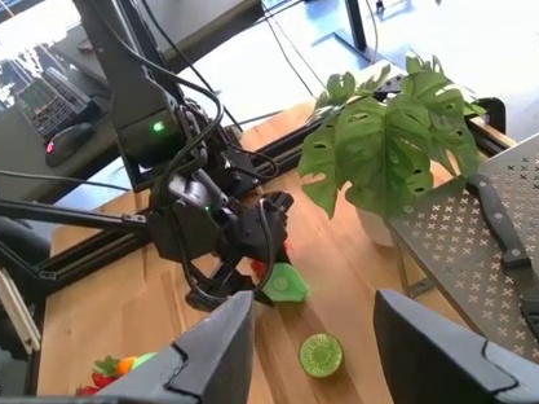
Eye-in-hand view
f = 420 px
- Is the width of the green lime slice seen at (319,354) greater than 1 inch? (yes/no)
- yes
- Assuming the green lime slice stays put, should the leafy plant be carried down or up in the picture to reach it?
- down
